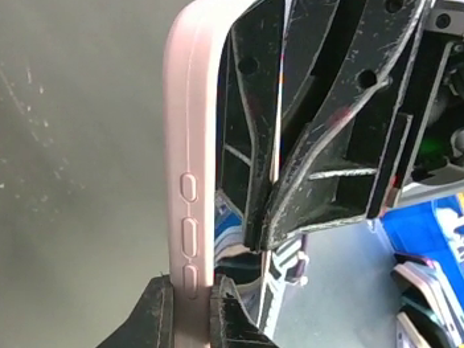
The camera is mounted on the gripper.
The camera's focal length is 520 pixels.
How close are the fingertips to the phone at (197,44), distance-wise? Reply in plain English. From the fingertips, the distance to the phone at (197,44) comes to 2.9 in.
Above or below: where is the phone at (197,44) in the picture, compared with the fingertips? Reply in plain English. In the picture, the phone at (197,44) is above the fingertips.
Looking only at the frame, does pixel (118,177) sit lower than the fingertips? No.
